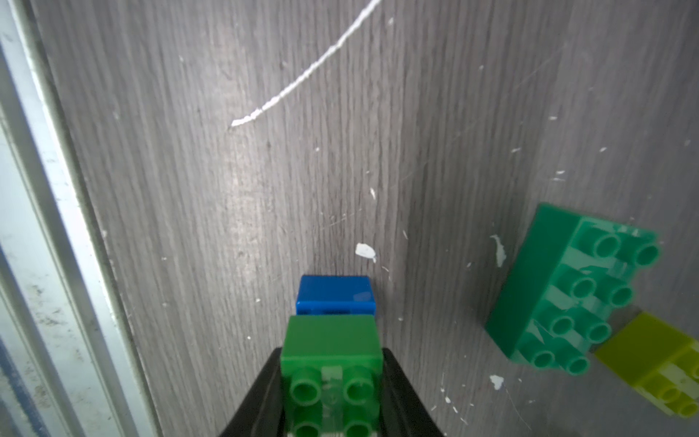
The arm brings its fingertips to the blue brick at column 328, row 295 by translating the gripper 0cm left, 2cm up and 1cm forward.
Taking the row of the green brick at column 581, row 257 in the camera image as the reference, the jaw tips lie below it.
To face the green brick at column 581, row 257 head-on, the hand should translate 9cm right and 4cm up.
